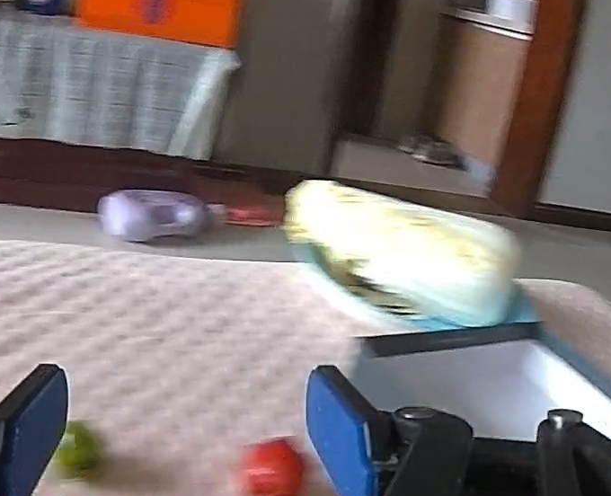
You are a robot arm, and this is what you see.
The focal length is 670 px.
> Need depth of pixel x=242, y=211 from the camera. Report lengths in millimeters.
around 1973 mm
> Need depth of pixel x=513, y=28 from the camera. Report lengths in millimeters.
around 3074 mm
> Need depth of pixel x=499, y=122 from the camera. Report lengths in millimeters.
around 3186 mm
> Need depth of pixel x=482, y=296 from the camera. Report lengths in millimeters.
around 517 mm
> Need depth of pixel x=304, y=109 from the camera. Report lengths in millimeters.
around 2288 mm
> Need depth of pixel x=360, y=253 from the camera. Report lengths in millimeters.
around 552 mm
